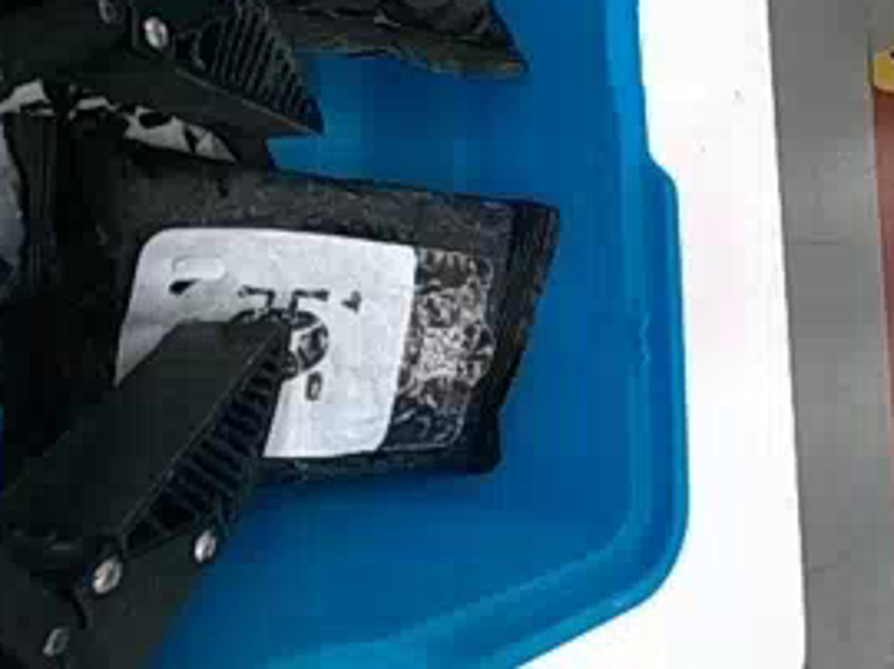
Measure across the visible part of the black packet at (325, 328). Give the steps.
Physical span ≈ 12.8 cm
Edges: (16, 289), (522, 353)
Span in the image = √((522 − 16)² + (353 − 289)²) = 510 px
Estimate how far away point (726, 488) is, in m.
0.340
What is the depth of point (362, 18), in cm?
20.1
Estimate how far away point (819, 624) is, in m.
1.711
